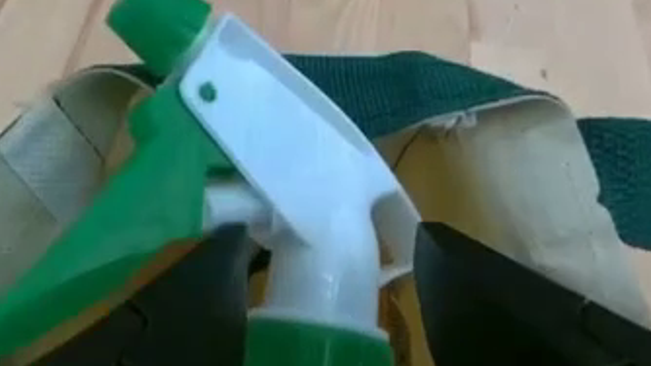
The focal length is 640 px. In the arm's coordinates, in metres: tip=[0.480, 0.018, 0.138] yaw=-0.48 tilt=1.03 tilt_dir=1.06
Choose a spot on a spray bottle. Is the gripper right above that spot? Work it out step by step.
Spray bottle: pixel (266, 215)
Spot straight below the gripper: (328, 249)
Offset right in the image ≈ -0.010 m
Offset up in the image ≈ 0.005 m
Image right, in the arm's axes = (cos(yaw), sin(yaw)) = (cos(-0.48), sin(-0.48)) = (0.887, -0.462)
Image up, in the arm's axes = (-sin(yaw), cos(yaw)) = (0.462, 0.887)
Move = offset right × image right + offset up × image up = -0.010 × (0.887, -0.462) + 0.005 × (0.462, 0.887) = (-0.007, 0.009) m
Target = tip + move = (0.480, 0.018) + (-0.007, 0.009) = (0.473, 0.027) m
Length of the move = √((-0.007)² + 0.009²) = 0.011 m
Lined up (within 0.02 m)? 0.011 < 0.02, so yes
